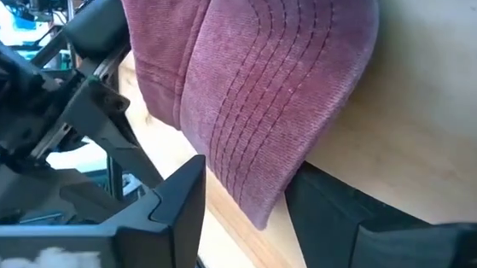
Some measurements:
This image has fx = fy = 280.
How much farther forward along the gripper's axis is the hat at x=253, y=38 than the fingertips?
0.007 metres
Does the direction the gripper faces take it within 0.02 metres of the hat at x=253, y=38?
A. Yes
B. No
B
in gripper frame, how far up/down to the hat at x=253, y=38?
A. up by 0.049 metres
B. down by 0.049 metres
A
